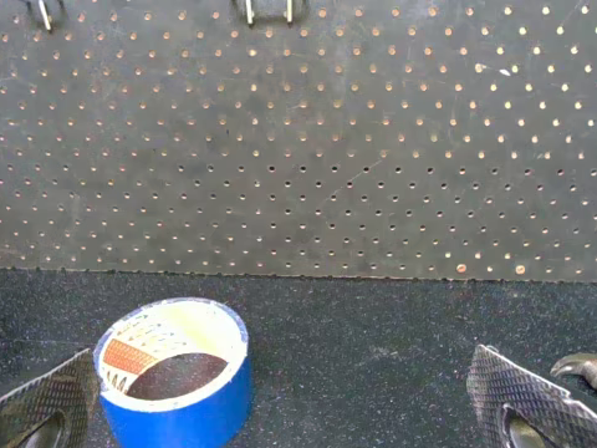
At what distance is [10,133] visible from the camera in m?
0.338

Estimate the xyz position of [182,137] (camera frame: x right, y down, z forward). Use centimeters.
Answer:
(-9.6, -7.1, 33.3)

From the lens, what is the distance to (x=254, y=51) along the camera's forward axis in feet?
0.993

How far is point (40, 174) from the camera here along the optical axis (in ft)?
1.155

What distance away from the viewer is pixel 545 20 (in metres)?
0.290

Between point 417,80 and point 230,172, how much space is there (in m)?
0.163

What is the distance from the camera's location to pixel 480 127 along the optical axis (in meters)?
0.321

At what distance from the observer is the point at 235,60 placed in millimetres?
306

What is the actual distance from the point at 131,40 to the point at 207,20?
0.061 meters

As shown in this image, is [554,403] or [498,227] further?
[498,227]

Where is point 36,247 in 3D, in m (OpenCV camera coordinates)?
(-0.253, 0.022, 0.383)

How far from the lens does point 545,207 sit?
347 millimetres

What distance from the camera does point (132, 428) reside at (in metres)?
0.212

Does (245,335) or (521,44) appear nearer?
(245,335)

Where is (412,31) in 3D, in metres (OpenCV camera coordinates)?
(0.081, -0.137, 0.293)

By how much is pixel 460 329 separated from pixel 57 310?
33.6cm

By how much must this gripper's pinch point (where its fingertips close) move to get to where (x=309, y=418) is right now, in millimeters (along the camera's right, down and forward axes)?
(10, 91, 156)

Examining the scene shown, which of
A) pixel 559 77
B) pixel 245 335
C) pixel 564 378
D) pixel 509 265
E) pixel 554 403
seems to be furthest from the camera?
pixel 509 265

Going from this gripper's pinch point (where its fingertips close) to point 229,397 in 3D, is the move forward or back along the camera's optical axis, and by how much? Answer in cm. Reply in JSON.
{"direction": "forward", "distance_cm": 13.1}

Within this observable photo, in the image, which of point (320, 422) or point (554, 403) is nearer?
point (554, 403)

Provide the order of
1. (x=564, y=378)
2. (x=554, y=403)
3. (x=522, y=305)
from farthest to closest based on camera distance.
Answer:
(x=522, y=305), (x=564, y=378), (x=554, y=403)

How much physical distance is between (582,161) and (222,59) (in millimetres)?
295

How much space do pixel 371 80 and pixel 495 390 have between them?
26.2 cm

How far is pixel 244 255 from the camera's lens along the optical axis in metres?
0.376

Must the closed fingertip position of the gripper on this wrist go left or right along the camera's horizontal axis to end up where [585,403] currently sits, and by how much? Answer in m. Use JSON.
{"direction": "right", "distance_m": 0.051}

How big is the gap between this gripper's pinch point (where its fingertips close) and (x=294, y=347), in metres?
0.217

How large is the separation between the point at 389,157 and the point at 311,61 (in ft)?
0.317
